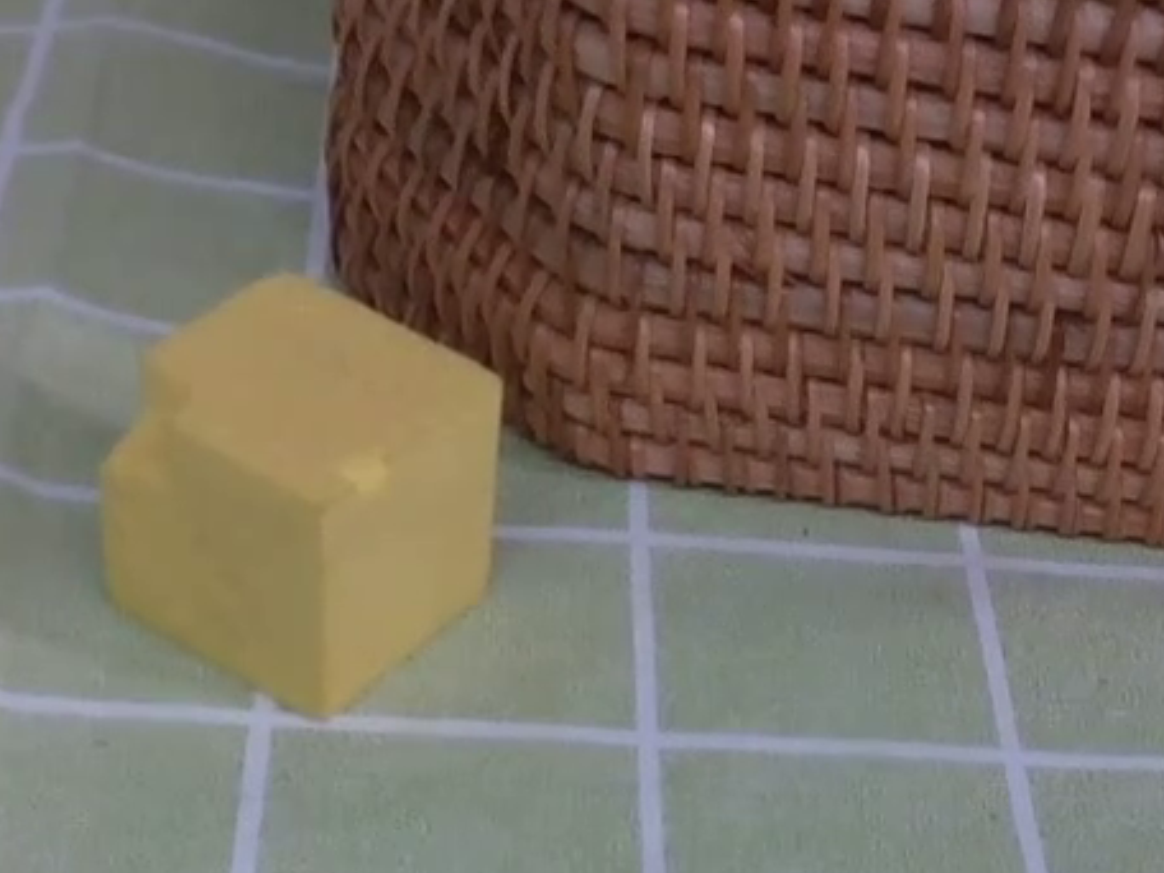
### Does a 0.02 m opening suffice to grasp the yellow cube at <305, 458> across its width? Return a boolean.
False

